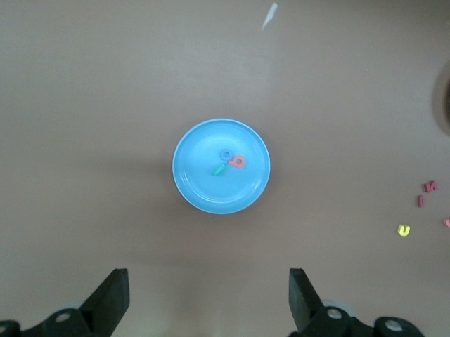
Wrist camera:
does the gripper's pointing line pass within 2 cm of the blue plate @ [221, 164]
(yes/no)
No.
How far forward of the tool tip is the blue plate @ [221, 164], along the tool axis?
Roughly 0.410 m.
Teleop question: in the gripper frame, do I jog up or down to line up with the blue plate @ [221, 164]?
Up.
